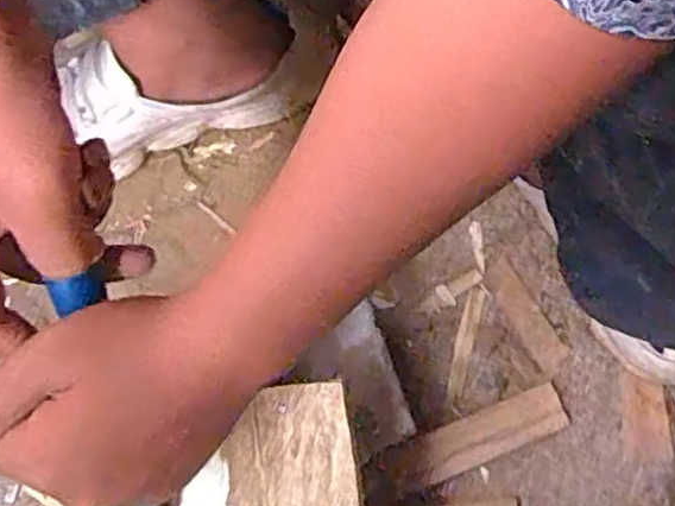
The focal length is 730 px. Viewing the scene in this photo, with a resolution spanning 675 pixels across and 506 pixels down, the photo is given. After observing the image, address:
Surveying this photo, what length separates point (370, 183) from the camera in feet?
0.904

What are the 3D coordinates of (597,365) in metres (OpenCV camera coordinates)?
(0.199, 0.084, 0.557)

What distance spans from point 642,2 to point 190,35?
355 millimetres

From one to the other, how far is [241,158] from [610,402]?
342mm

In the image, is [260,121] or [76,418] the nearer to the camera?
[76,418]

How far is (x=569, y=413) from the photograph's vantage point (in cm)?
55.1

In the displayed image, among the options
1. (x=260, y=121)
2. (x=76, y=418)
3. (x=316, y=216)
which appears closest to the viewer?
(x=316, y=216)

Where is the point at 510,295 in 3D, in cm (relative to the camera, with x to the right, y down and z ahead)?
(13.7, 3.2, 57.3)

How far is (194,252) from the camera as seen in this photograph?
23.21 inches

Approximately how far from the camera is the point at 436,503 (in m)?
0.536

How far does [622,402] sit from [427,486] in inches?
6.25

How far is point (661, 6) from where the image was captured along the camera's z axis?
0.198 m

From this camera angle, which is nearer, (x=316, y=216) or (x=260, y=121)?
(x=316, y=216)

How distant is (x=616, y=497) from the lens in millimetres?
542

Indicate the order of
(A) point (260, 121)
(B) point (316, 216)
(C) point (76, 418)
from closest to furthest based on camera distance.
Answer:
(B) point (316, 216) → (C) point (76, 418) → (A) point (260, 121)

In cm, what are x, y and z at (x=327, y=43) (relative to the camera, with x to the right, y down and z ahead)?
(-0.8, -18.0, 61.2)

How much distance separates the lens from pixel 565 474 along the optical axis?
0.544m

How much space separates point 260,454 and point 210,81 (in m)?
0.256

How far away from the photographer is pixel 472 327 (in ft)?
1.877

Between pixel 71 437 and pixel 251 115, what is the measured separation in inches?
12.83

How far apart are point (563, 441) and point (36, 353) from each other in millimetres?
382

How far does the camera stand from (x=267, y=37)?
0.510 metres

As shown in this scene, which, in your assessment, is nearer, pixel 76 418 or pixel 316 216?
pixel 316 216
